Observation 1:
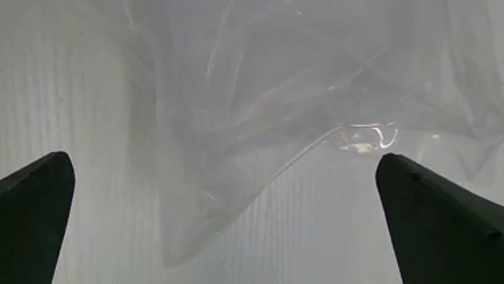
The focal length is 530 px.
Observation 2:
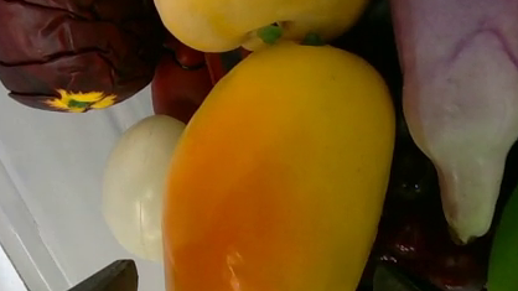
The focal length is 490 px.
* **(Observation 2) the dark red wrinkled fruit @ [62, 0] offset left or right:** left by 5.4 centimetres
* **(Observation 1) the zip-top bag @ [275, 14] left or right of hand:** right
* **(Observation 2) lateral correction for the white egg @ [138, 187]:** left
